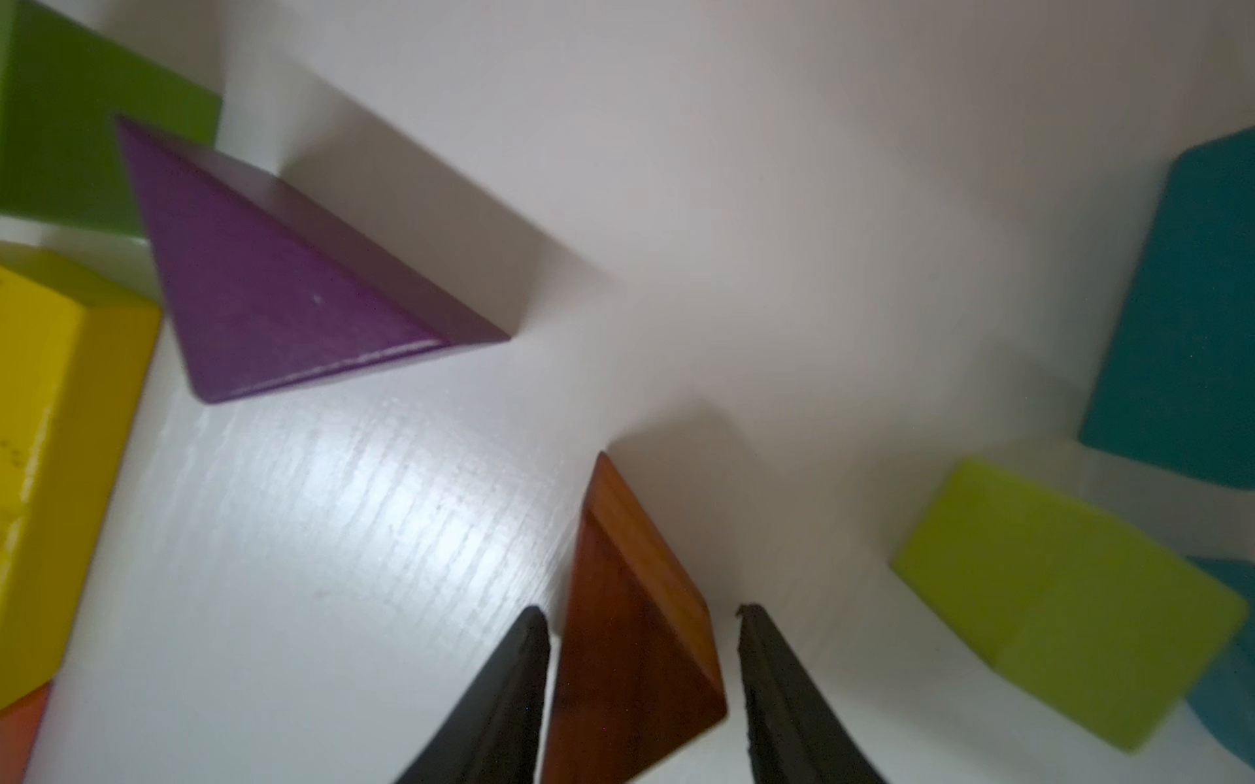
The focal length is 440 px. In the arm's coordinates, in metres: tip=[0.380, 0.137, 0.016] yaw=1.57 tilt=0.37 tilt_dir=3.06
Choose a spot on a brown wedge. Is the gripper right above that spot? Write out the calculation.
Brown wedge: at (631, 645)
Going straight down, the gripper lands at: (639, 634)
Gap right in the image ≈ -0.002 m
Gap up in the image ≈ 0.011 m (as if seen from straight overhead; perspective puts the point's pixel below the landing spot)
Image right, in the arm's axes = (cos(yaw), sin(yaw)) = (cos(1.57), sin(1.57)) = (0.001, 1.000)
Image up, in the arm's axes = (-sin(yaw), cos(yaw)) = (-1.000, 0.001)
Move = gap right * image right + gap up * image up = -0.002 * (0.001, 1.000) + 0.011 * (-1.000, 0.001) = (-0.011, -0.002) m
Goal = tip + move = (0.380, 0.137) + (-0.011, -0.002) = (0.369, 0.135) m
Length of the move = sqrt((-0.011)^2 + (-0.002)^2) = 0.011 m
Lined up (within 0.02 m)? 0.011 < 0.02, so yes
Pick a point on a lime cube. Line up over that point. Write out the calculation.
Lime cube: at (1065, 610)
Going straight down, the gripper lands at: (639, 634)
Gap right in the image ≈ 0.073 m
Gap up in the image ≈ 0.016 m
Image right, in the arm's axes = (cos(yaw), sin(yaw)) = (cos(1.57), sin(1.57)) = (0.001, 1.000)
Image up, in the arm's axes = (-sin(yaw), cos(yaw)) = (-1.000, 0.001)
Move = gap right * image right + gap up * image up = 0.073 * (0.001, 1.000) + 0.016 * (-1.000, 0.001) = (-0.016, 0.073) m
Goal = tip + move = (0.380, 0.137) + (-0.016, 0.073) = (0.364, 0.210) m
Length of the move = sqrt((-0.016)^2 + 0.073^2) = 0.075 m
Lined up already (within 0.02 m)? 0.075 >= 0.02, so no
